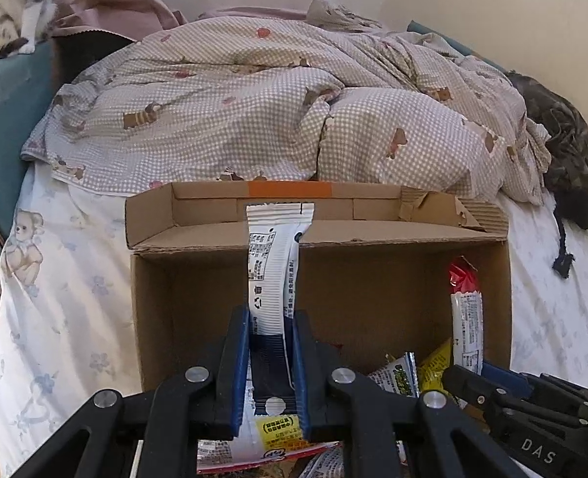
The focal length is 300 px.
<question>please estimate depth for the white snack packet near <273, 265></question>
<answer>4.8 inches</answer>
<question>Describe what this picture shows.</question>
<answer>A black two-fingered gripper holds a slim packet upright in front of an open container of assorted packets, with a second gripper holding another packet at the right and rumpled patterned fabric behind.</answer>
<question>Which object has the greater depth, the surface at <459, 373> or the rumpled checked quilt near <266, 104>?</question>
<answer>the rumpled checked quilt near <266, 104></answer>
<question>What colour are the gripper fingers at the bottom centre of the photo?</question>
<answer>Black</answer>
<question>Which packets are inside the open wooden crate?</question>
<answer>It's a cardboard box, not a wooden crate; it holds assorted shiny packets.</answer>
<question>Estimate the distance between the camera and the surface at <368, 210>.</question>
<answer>14.3 inches</answer>
